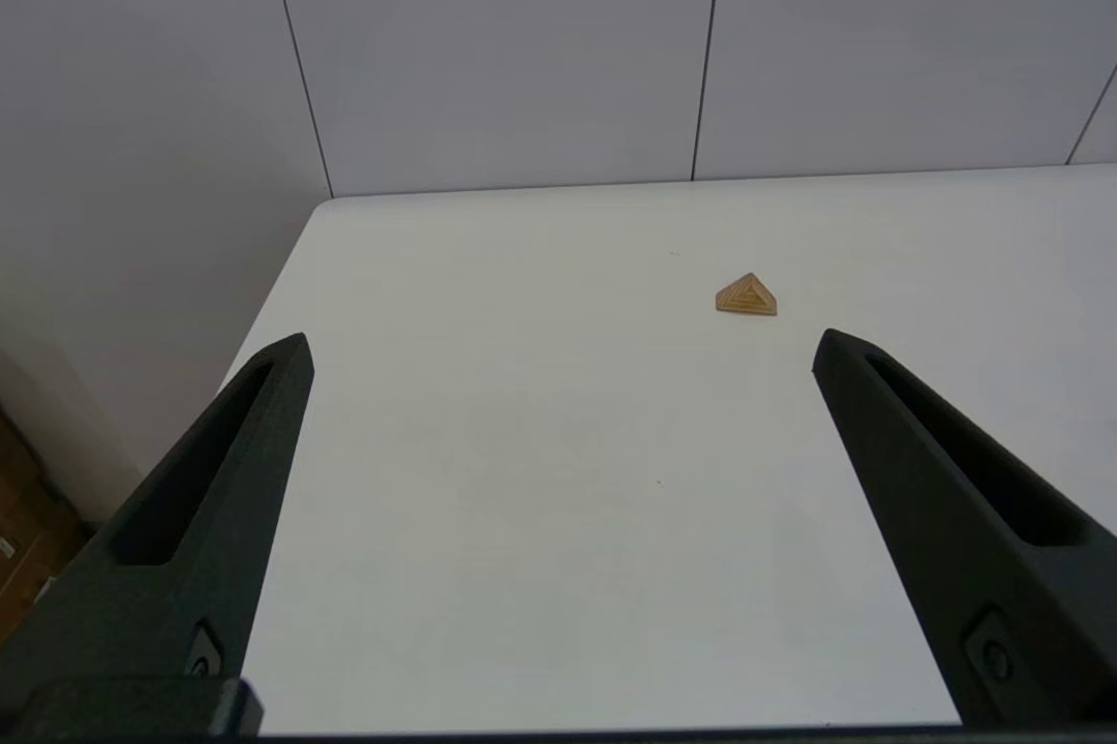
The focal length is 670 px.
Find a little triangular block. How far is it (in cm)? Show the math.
Pixel: (743, 298)
Edges: (719, 291), (772, 294)
Apparent span = sqrt((772 - 719)**2 + (294 - 291)**2) = 53 px
Physical span ~ 4.1 cm
Distance = focal length * physical span / apparent span = 670 * 4.1 / 53 = 51.8 cm
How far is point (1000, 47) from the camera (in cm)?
62.9
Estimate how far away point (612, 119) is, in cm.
67.6
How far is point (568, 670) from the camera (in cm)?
32.5
